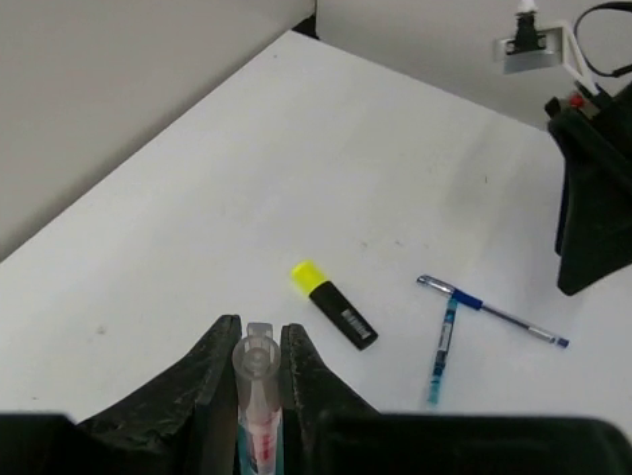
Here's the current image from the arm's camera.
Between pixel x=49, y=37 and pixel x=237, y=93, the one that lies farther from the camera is pixel x=237, y=93.
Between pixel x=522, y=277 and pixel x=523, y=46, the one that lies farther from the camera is pixel x=522, y=277.
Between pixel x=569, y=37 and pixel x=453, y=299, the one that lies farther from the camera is pixel x=453, y=299.
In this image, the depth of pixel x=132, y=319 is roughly 49 cm.
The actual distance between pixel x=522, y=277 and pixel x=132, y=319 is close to 39 cm.
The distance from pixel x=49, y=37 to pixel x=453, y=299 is 45 cm.
